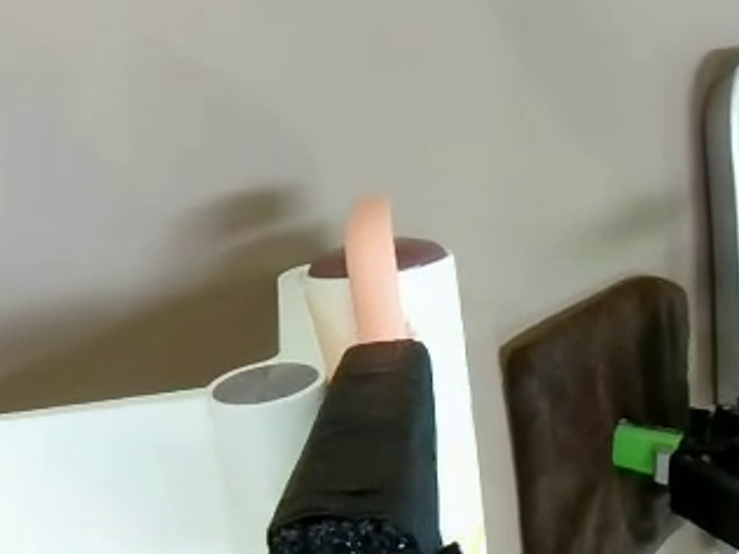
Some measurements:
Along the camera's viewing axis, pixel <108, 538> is 18.9 cm out.
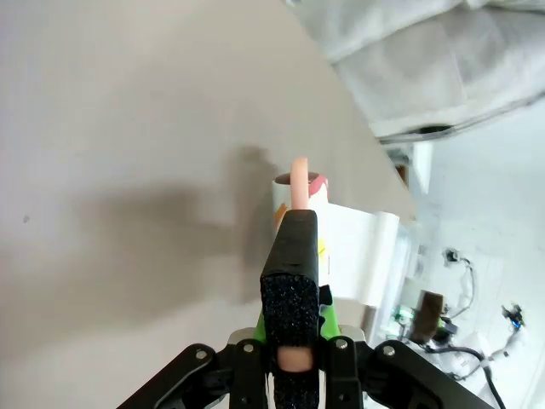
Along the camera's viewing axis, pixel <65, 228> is 13.0 cm out.
